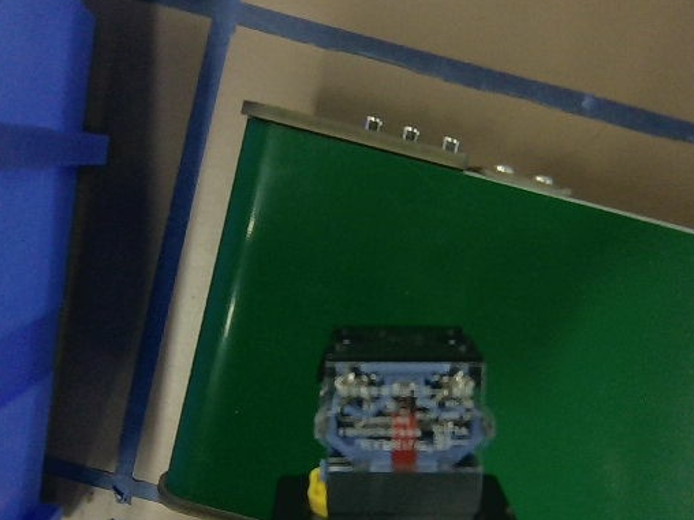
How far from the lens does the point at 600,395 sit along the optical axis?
0.775ft

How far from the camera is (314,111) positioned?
28.9 cm

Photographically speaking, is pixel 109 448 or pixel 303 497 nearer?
pixel 303 497

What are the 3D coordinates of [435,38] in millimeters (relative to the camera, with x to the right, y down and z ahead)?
(39, -97, 283)

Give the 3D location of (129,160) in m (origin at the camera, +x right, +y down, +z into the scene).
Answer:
(-0.101, -0.046, 0.294)

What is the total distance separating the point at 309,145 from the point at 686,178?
17.9cm

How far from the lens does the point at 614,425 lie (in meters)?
0.238

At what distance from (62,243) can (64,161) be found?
47 mm

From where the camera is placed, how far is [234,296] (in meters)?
0.230

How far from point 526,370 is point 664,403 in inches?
2.11

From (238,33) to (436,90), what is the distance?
0.300 feet

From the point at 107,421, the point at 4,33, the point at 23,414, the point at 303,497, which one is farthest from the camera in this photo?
the point at 107,421

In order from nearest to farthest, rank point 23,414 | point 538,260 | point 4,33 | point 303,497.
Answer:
point 303,497
point 4,33
point 538,260
point 23,414

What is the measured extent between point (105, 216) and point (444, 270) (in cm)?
16.6

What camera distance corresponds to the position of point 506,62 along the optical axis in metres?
0.284

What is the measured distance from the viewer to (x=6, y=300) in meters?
0.238

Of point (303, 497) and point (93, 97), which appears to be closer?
point (303, 497)

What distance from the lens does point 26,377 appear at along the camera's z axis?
271mm

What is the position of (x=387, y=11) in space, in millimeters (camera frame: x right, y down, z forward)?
(18, -108, 282)

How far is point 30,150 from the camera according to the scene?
0.734ft

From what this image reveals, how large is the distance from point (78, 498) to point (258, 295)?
17.9 cm

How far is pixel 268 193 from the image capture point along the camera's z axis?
224 millimetres

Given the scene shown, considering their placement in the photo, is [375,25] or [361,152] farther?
[375,25]
